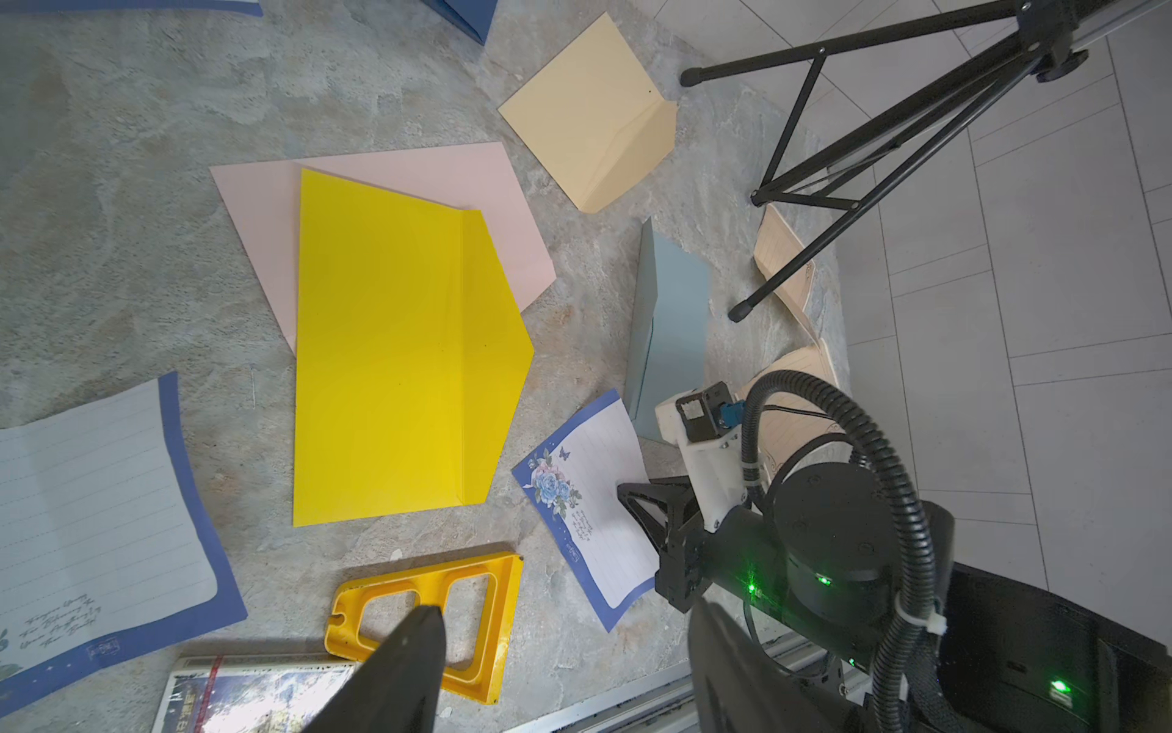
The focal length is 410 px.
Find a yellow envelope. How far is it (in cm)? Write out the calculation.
Location: (412, 339)
Opposite edges: (411, 511), (418, 199)
Span in the image = sqrt((418 - 411)^2 + (511 - 199)^2) = 312 px
True span: about 21.7 cm
Distance = focal length * true span / span in the image = 410 * 21.7 / 312 = 28.5 cm
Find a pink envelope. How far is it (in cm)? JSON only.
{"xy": [461, 176], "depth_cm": 34.5}
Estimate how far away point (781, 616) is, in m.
0.255
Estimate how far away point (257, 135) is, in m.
0.271
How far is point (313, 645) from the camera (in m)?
0.249
